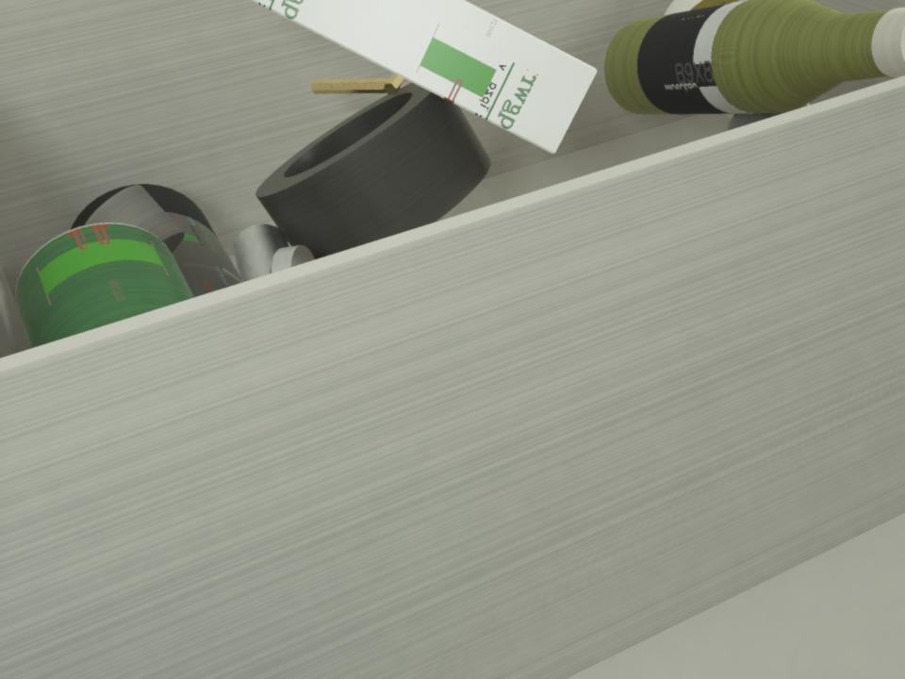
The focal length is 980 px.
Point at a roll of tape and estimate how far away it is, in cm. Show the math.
Position in the image: (376, 173)
Edge pixels: (287, 237), (467, 120)
Apparent size = √((467 - 287)² + (237 - 120)²) = 215 px
Actual size ≈ 10.4 cm
Depth = focal length × actual size / apparent size = 980 × 10.4 / 215 = 47.4 cm
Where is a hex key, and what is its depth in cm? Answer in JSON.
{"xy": [358, 86], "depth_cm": 51.9}
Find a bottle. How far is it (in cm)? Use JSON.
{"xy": [749, 57], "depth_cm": 49.7}
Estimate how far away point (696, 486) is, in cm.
36.5
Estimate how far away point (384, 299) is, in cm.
25.7
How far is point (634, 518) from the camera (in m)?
0.358
